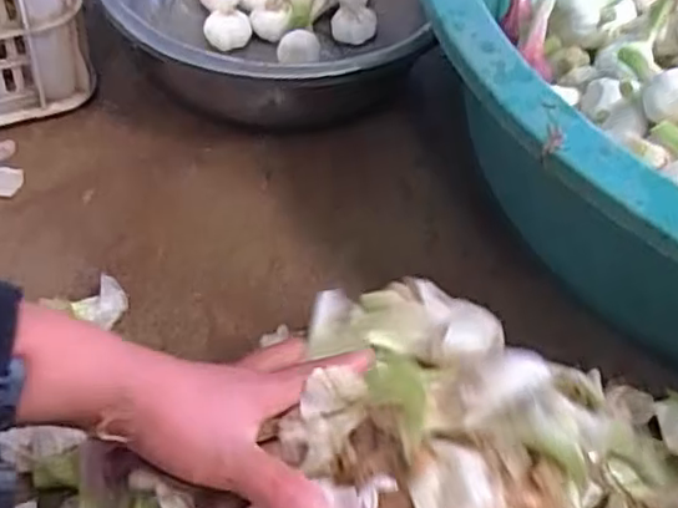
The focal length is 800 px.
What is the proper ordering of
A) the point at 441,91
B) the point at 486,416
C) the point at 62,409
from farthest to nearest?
the point at 441,91
the point at 486,416
the point at 62,409

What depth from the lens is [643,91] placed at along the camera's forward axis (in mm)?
618

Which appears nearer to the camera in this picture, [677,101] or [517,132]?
[517,132]

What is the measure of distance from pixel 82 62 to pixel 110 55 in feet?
0.181

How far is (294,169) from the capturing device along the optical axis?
2.436 ft

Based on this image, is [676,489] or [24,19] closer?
[676,489]

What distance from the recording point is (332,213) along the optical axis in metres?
0.730

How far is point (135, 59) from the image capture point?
807mm

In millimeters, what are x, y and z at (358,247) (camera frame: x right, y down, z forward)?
(16, -7, 711)

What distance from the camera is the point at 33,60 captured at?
2.411ft

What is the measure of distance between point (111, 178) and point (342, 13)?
12.73 inches

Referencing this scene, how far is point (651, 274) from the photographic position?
1.693 feet

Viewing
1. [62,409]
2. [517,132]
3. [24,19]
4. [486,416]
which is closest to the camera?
[62,409]

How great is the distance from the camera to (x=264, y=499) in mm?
348

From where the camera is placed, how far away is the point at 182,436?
1.153ft

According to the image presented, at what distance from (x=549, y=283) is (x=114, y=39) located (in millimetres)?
491

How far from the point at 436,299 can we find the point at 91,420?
0.850 ft

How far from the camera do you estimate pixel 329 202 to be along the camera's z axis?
73.3 centimetres

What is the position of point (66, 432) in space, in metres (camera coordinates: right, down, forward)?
(-0.185, 0.121, 0.530)

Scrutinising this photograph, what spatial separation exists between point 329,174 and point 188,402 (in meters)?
0.414

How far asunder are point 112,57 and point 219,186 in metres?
0.205

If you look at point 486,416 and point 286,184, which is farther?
point 286,184

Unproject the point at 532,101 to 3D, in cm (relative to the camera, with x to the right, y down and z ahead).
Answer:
(11.9, -9.5, 49.9)
